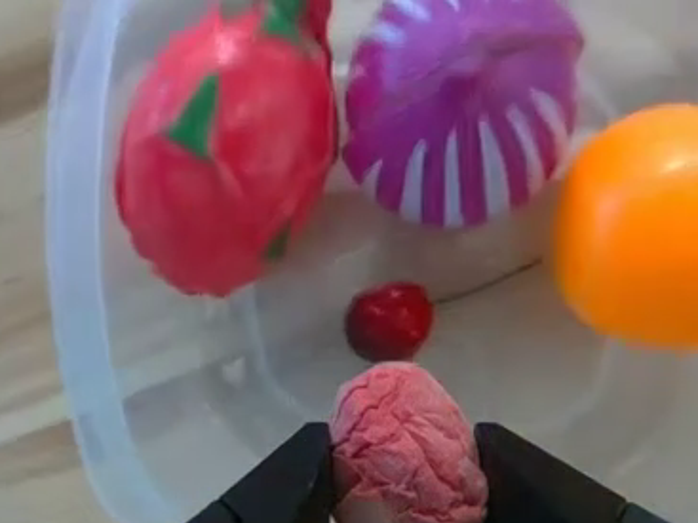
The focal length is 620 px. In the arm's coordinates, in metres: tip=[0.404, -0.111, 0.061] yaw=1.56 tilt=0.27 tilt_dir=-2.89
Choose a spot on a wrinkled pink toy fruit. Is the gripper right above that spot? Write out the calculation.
Wrinkled pink toy fruit: at (409, 474)
Going straight down, the gripper lands at: (413, 455)
Gap right in the image ~ 0.000 m
Gap up in the image ~ 0.002 m
Image right, in the arm's axes = (cos(yaw), sin(yaw)) = (cos(1.56), sin(1.56)) = (0.011, 1.000)
Image up, in the arm's axes = (-sin(yaw), cos(yaw)) = (-1.000, 0.011)
Move = gap right * image right + gap up * image up = 0.000 * (0.011, 1.000) + 0.002 * (-1.000, 0.011) = (-0.002, 0.000) m
New position = tip + move = (0.404, -0.111) + (-0.002, 0.000) = (0.402, -0.111) m
Distance to move = sqrt((-0.002)**2 + 0.000**2) = 0.002 m
Lined up (within 0.02 m)? 0.002 < 0.02, so yes
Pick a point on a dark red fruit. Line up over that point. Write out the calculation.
Dark red fruit: at (387, 320)
Going straight down, the gripper lands at: (413, 455)
Gap right in the image ~ -0.005 m
Gap up in the image ~ 0.022 m
Image right, in the arm's axes = (cos(yaw), sin(yaw)) = (cos(1.56), sin(1.56)) = (0.011, 1.000)
Image up, in the arm's axes = (-sin(yaw), cos(yaw)) = (-1.000, 0.011)
Move = gap right * image right + gap up * image up = -0.005 * (0.011, 1.000) + 0.022 * (-1.000, 0.011) = (-0.022, -0.005) m
New position = tip + move = (0.404, -0.111) + (-0.022, -0.005) = (0.382, -0.116) m
Distance to move = sqrt((-0.022)**2 + (-0.005)**2) = 0.023 m
Lined up to begin with (within 0.02 m)? 0.023 >= 0.02, so no
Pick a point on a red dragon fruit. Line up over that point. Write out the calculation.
Red dragon fruit: at (227, 145)
Going straight down, the gripper lands at: (413, 455)
Gap right in the image ~ -0.037 m
Gap up in the image ~ 0.058 m
Image right, in the arm's axes = (cos(yaw), sin(yaw)) = (cos(1.56), sin(1.56)) = (0.011, 1.000)
Image up, in the arm's axes = (-sin(yaw), cos(yaw)) = (-1.000, 0.011)
Move = gap right * image right + gap up * image up = -0.037 * (0.011, 1.000) + 0.058 * (-1.000, 0.011) = (-0.058, -0.036) m
New position = tip + move = (0.404, -0.111) + (-0.058, -0.036) = (0.346, -0.147) m
Distance to move = sqrt((-0.058)**2 + (-0.036)**2) = 0.068 m
Lined up to begin with (within 0.02 m)? 0.068 >= 0.02, so no
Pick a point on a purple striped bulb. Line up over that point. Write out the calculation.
Purple striped bulb: at (463, 63)
Going straight down, the gripper lands at: (413, 455)
Gap right in the image ~ 0.009 m
Gap up in the image ~ 0.072 m
Image right, in the arm's axes = (cos(yaw), sin(yaw)) = (cos(1.56), sin(1.56)) = (0.011, 1.000)
Image up, in the arm's axes = (-sin(yaw), cos(yaw)) = (-1.000, 0.011)
Move = gap right * image right + gap up * image up = 0.009 * (0.011, 1.000) + 0.072 * (-1.000, 0.011) = (-0.072, 0.010) m
New position = tip + move = (0.404, -0.111) + (-0.072, 0.010) = (0.332, -0.101) m
Distance to move = sqrt((-0.072)**2 + 0.010**2) = 0.073 m
Lined up to begin with (within 0.02 m)? 0.073 >= 0.02, so no
